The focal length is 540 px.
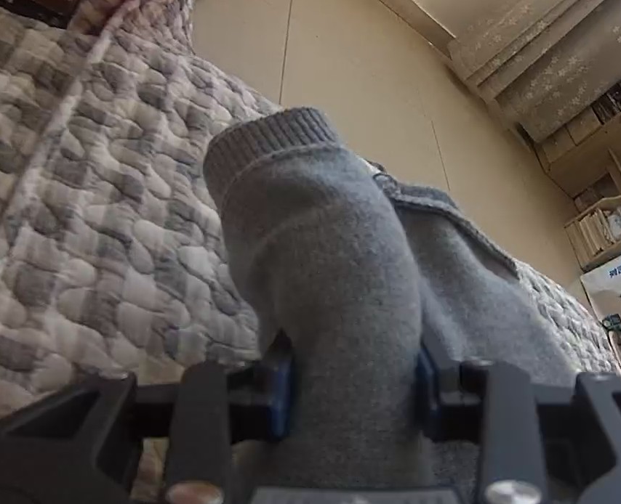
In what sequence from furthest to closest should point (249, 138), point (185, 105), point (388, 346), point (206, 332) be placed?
point (185, 105) > point (206, 332) > point (249, 138) > point (388, 346)

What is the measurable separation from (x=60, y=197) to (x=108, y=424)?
0.161 m

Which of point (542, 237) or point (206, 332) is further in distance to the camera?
point (542, 237)

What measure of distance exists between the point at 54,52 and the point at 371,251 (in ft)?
0.710

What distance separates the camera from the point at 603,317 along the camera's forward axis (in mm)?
1819

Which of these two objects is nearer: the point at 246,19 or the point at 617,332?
the point at 246,19

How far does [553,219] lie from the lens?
2095 millimetres

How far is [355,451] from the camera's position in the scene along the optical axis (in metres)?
0.115

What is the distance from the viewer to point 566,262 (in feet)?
6.265

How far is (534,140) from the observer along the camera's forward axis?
2.365 meters

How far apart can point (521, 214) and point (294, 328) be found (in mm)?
1876

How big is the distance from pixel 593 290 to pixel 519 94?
92.6 cm

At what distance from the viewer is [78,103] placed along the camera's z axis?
24.9 cm

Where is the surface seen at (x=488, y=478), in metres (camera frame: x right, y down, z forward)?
(0.024, 0.032, 0.068)

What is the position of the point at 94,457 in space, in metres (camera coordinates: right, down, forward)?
(-0.033, 0.031, 0.073)

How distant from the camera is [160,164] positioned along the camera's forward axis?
26.1 cm

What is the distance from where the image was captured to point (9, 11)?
24.5 centimetres

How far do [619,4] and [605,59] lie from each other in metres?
0.276

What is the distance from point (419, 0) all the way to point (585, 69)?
0.797m

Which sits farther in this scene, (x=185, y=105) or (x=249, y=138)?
(x=185, y=105)

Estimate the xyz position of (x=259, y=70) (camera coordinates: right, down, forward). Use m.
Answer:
(-0.118, -0.406, 1.177)

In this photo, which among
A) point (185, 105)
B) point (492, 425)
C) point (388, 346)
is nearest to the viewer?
point (492, 425)

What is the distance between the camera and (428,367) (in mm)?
122
